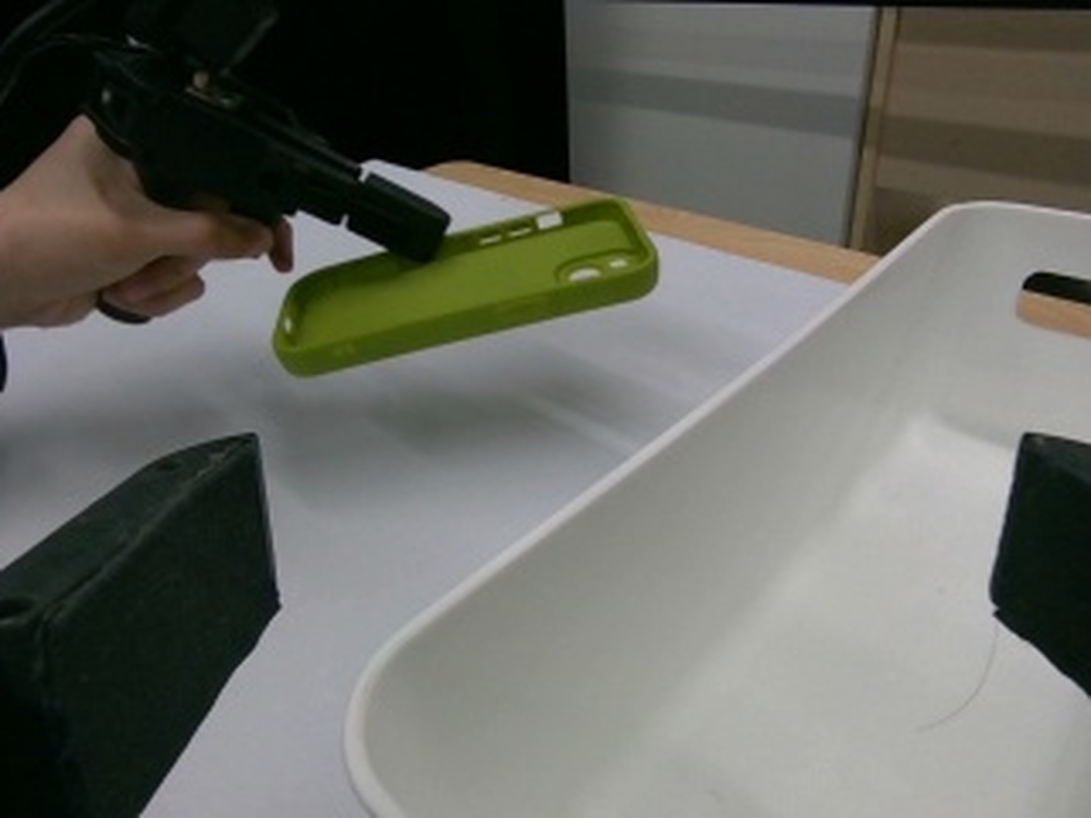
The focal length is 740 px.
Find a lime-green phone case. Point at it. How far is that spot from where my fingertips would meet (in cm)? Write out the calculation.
Where the fingertips would meet: at (623, 451), depth ≈ 11.2 cm
Lime-green phone case: at (557, 264), depth ≈ 30.7 cm
Ahead = object depth - fingertip depth = 30.7 - 11.2 = 19.5 cm
Right of the fingertips ≈ -1.2 cm
Down from the fingertips ≈ -6.6 cm
Distance = √(ahead² + right² + down²) = √(19.5² + (-1.2)² + (-6.6)²) = 20.6 cm
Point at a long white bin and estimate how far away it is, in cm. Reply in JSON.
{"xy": [727, 652], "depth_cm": 22.0}
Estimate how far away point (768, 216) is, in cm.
160.7
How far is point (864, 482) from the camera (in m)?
0.278
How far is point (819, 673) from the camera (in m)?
0.215
